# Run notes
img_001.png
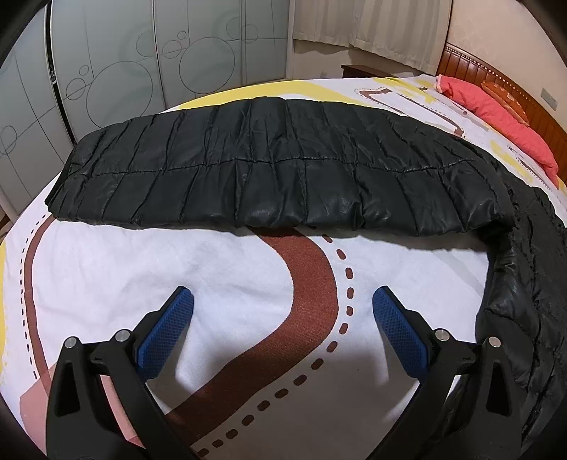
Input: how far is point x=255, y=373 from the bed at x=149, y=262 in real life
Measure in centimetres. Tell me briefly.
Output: Approximately 9.4 cm.
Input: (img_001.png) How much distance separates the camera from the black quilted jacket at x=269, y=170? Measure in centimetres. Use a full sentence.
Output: The camera is 14.8 cm from the black quilted jacket at x=269, y=170.
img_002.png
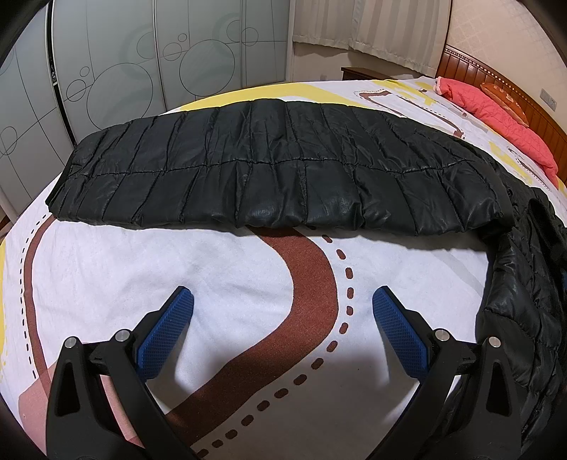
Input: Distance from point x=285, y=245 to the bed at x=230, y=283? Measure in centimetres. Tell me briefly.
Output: It comes to 4.1 cm.
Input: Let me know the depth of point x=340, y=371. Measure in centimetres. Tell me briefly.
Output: I'd say 9.0 cm.
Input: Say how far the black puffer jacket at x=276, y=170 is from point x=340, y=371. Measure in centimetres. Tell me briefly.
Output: Roughly 13.3 cm in a straight line.
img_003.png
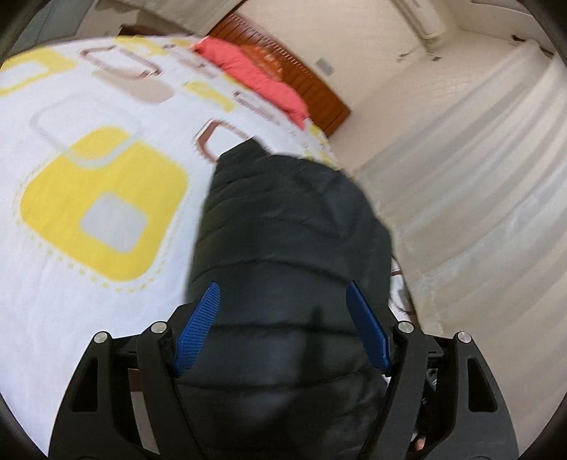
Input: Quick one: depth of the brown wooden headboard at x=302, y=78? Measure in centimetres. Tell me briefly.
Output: It's roughly 147.2 cm from the lens.
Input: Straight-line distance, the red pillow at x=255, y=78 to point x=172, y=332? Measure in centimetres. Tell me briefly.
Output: About 136.2 cm.
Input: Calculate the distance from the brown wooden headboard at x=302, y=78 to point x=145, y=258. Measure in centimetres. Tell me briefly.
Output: I get 183.2 cm.
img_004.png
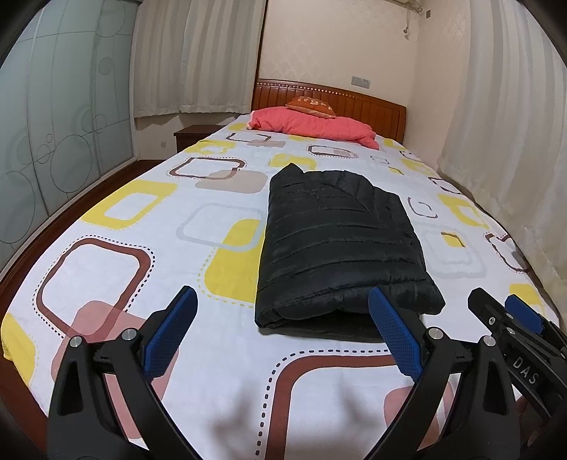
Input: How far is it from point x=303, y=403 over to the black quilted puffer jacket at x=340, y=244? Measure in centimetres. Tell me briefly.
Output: I'd say 20.6 cm.
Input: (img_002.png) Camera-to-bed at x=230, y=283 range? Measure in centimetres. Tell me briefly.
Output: Roughly 11.7 cm.
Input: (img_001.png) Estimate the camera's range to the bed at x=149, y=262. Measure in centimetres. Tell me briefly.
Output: The bed at x=149, y=262 sits about 11.9 cm away.
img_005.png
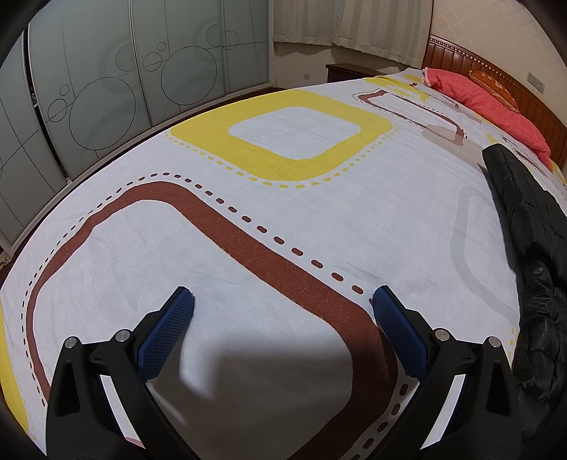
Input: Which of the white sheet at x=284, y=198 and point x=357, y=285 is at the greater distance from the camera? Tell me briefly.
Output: I think the white sheet at x=284, y=198.
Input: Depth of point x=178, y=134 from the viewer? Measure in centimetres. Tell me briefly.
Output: It's 22.0 cm away.
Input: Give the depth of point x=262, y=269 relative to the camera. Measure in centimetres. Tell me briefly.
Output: 11.2 cm from the camera.
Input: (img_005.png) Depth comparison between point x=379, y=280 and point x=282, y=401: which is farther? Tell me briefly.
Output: Point x=379, y=280.
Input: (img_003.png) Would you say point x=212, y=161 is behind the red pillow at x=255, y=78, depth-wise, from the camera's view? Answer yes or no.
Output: no
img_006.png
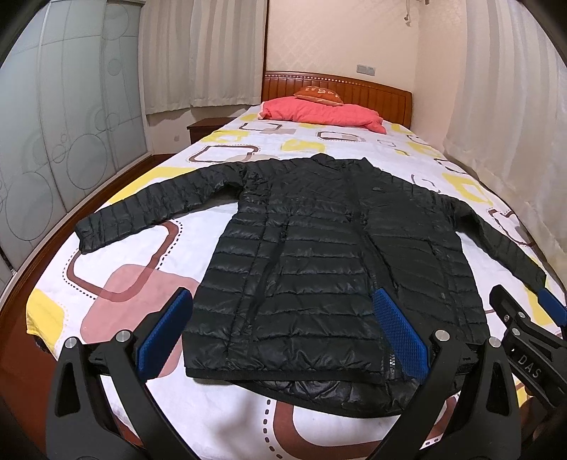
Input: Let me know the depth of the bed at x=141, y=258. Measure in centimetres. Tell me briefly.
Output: 33.4 cm, roughly.
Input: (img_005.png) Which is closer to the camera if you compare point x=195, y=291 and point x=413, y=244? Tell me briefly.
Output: Closer: point x=195, y=291
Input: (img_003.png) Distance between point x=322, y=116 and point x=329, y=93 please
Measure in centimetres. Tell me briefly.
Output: Around 22.9 cm, point to point.
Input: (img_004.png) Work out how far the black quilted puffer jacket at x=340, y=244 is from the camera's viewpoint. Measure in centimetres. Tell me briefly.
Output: About 27.9 cm.
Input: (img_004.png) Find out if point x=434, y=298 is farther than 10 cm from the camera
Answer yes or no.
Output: yes
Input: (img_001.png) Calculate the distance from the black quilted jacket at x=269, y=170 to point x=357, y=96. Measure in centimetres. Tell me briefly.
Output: My estimate is 33.9 cm.
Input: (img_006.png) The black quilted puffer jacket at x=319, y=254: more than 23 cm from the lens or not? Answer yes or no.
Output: yes
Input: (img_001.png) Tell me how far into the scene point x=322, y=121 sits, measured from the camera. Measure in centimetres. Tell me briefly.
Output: Close to 19.0 cm.
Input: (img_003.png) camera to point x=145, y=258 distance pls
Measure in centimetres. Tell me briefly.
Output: That's 17.7 cm.
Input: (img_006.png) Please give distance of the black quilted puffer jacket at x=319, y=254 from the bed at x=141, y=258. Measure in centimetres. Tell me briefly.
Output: ~31.7 cm
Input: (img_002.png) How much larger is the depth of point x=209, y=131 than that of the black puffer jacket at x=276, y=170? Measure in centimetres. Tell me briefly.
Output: I'd say 2.8 cm.
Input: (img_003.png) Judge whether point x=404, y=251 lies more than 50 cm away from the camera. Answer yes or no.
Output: yes
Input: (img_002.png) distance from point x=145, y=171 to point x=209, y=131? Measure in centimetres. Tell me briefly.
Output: Somewhere around 6.9 cm.
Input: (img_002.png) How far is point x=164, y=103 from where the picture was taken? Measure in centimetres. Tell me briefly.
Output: I'd estimate 129.4 cm.
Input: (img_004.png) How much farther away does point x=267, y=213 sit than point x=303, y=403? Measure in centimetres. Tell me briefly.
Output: The gap is 31.7 cm.
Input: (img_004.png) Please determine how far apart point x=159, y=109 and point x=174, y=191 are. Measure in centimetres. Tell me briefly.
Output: Roughly 196.0 cm.
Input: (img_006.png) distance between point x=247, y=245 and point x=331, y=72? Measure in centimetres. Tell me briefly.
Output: It comes to 197.0 cm.
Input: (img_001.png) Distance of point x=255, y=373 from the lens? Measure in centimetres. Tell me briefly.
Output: Approximately 8.8 cm.
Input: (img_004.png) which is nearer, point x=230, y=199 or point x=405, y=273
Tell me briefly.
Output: Closer: point x=405, y=273
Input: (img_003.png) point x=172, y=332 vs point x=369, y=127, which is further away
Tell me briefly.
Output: Point x=369, y=127 is farther.
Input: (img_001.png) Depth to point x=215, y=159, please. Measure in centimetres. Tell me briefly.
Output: It's 15.5 cm away.
